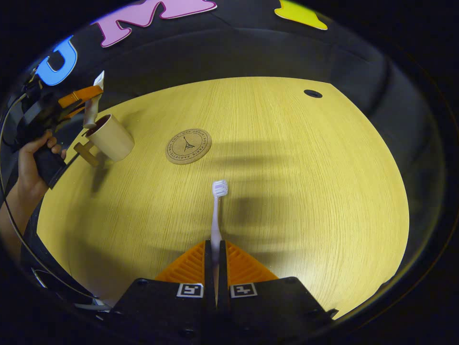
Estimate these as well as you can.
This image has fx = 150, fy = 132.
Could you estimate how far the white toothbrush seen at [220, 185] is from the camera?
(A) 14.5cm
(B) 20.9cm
B
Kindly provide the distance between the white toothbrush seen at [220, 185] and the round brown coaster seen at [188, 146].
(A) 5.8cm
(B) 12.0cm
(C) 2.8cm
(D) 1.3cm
B
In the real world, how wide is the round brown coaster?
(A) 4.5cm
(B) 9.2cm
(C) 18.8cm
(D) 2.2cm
B
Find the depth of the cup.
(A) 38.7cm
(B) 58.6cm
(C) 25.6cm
C
